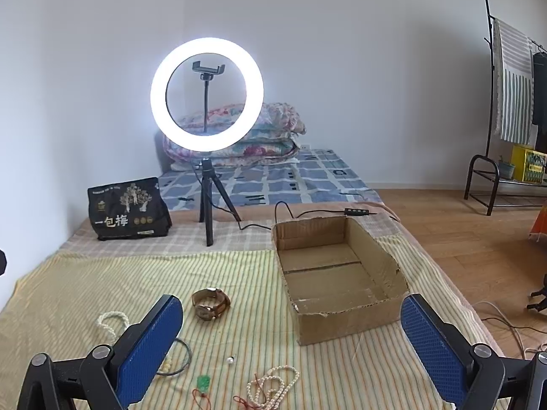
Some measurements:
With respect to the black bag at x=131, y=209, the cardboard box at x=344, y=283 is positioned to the right in the frame.
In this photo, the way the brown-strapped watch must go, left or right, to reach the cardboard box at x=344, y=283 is right.
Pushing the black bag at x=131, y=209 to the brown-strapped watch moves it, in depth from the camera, closer
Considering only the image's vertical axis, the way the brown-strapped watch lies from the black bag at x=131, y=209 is down.
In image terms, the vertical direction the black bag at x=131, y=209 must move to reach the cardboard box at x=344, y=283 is down.
